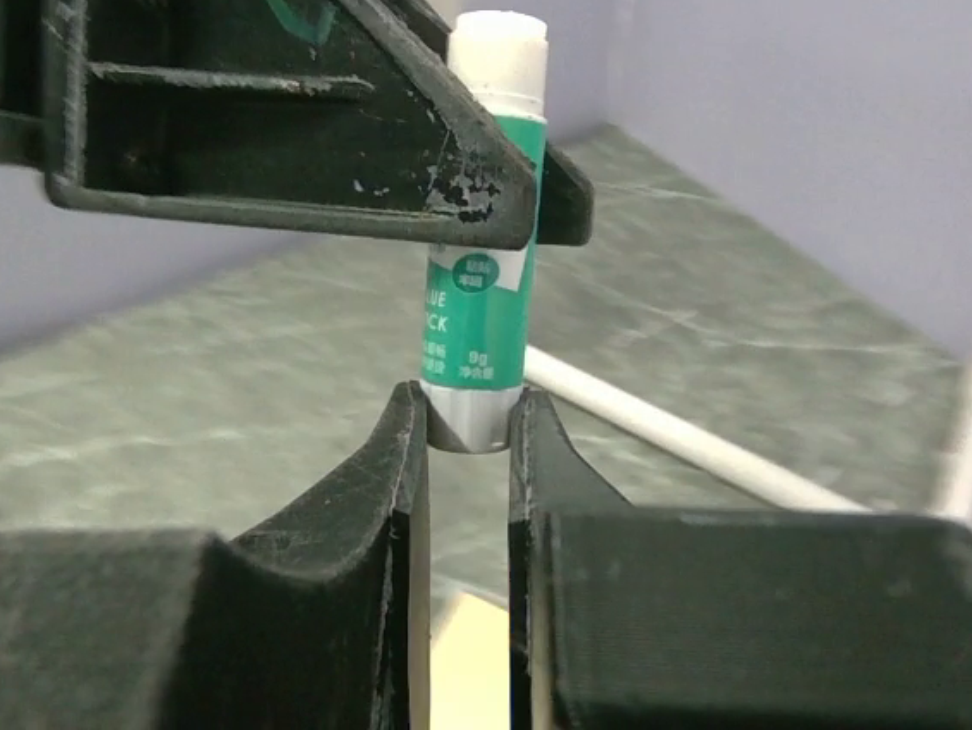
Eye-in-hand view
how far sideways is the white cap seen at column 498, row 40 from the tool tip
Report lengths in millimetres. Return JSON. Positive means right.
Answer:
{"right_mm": 3}
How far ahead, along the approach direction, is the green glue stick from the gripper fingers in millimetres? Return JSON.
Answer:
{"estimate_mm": 5}
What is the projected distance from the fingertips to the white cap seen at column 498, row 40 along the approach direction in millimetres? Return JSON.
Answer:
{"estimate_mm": 35}
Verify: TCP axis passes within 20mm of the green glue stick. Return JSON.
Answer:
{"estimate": false}
